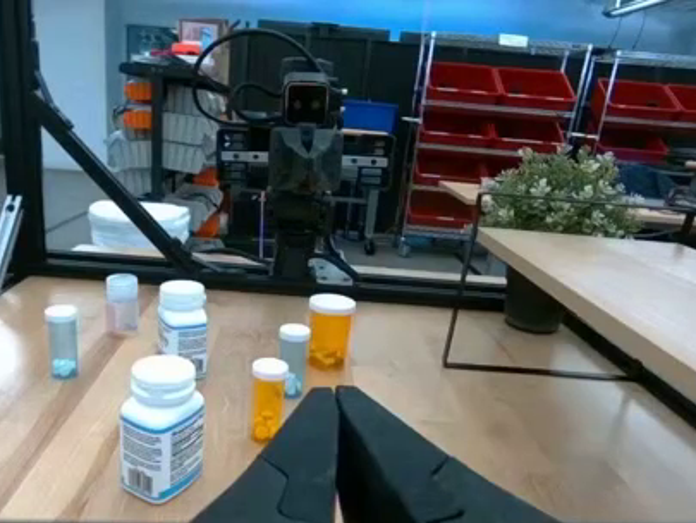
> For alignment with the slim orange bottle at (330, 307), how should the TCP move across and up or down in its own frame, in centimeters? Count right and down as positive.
4.0, 12.6
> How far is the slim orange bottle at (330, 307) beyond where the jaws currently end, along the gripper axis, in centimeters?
40.6
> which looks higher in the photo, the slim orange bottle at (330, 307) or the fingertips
the slim orange bottle at (330, 307)
